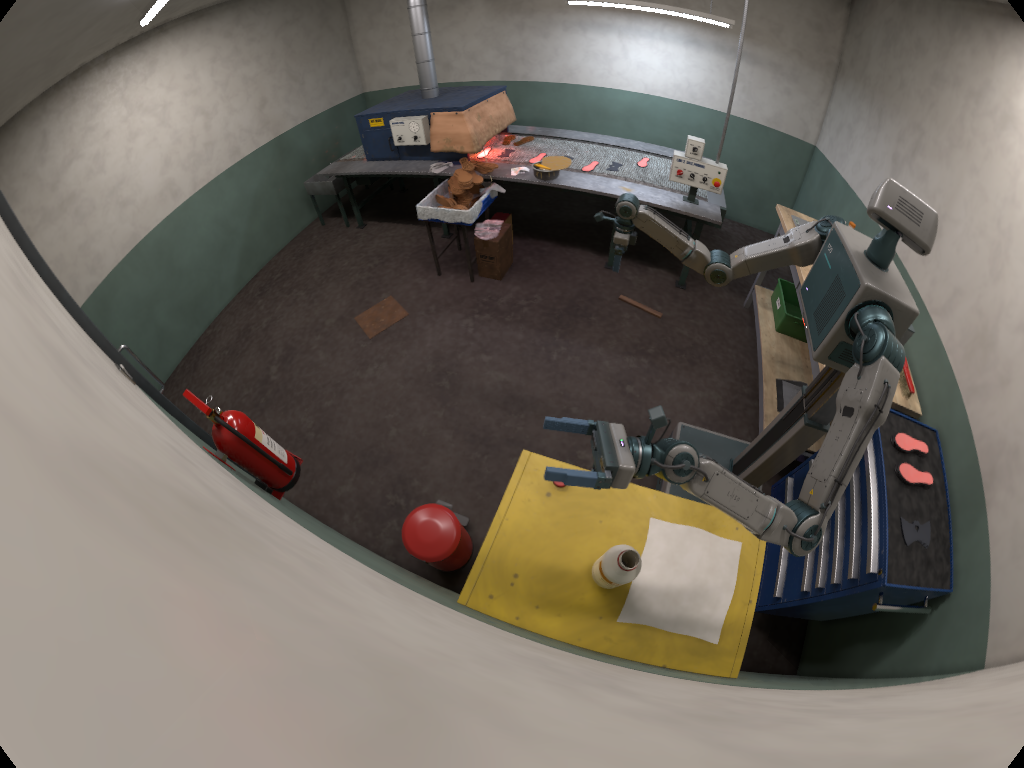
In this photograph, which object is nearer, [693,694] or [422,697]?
[422,697]

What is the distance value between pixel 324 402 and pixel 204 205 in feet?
7.65

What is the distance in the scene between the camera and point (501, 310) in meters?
2.62

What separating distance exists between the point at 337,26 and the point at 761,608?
6123mm

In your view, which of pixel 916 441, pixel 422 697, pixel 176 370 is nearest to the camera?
pixel 422 697

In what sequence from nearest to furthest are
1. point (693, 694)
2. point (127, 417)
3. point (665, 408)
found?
point (127, 417) < point (693, 694) < point (665, 408)

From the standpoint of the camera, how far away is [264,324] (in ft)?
8.99

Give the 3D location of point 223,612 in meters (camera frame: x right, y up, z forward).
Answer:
(-0.093, -0.074, 0.081)

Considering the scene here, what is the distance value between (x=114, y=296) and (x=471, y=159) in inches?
124.77

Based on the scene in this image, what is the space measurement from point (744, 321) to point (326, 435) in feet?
9.95

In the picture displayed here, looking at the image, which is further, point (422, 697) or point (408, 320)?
point (408, 320)

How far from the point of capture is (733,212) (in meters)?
3.25

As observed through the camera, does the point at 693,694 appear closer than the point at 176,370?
Yes

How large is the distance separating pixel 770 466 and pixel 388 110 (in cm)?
336.0

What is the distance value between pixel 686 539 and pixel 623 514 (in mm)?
186

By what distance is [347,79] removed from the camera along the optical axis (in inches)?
124.69

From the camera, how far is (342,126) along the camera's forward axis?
3.48 m

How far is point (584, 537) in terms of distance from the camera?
88.4 cm

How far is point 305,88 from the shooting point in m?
2.74

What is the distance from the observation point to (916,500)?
28.40 inches

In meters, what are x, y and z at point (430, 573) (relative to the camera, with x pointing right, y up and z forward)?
(-0.395, -0.918, 1.646)

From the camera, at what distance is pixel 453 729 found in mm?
85

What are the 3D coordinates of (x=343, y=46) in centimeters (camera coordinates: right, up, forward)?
(-196.0, 392.7, 283.0)
